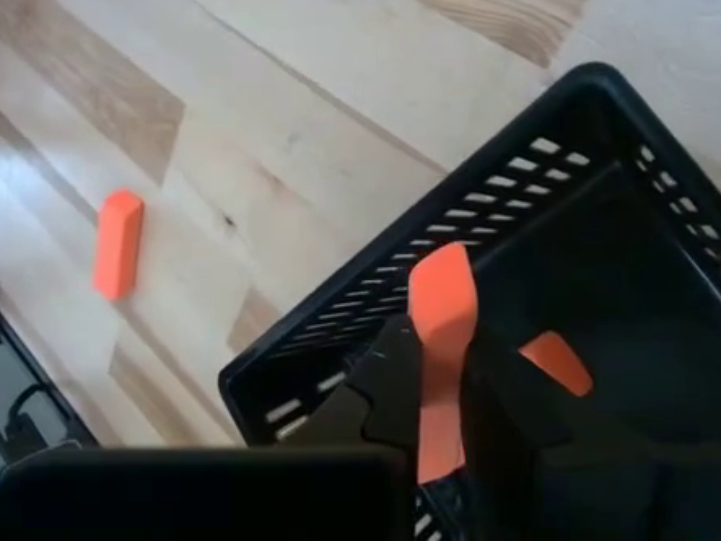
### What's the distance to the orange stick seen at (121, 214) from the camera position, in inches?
10.8

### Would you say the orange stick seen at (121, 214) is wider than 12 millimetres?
Yes.

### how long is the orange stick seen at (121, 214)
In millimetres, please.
60

